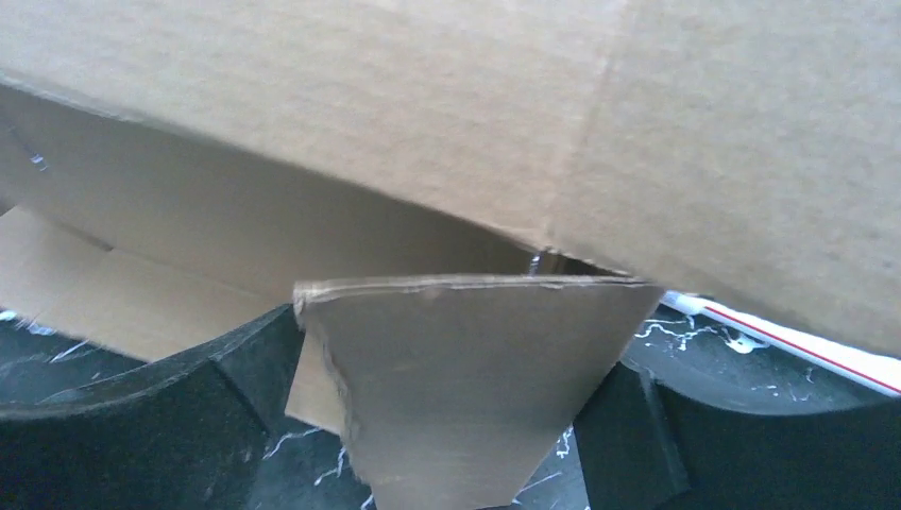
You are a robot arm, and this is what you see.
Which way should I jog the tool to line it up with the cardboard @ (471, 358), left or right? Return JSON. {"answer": "right"}
